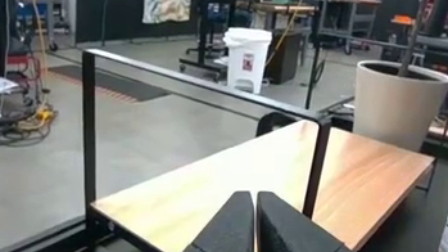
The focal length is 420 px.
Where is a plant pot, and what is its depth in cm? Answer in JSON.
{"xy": [397, 100], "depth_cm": 57.2}
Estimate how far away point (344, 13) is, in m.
4.62
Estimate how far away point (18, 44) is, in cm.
346.6
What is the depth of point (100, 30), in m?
5.57
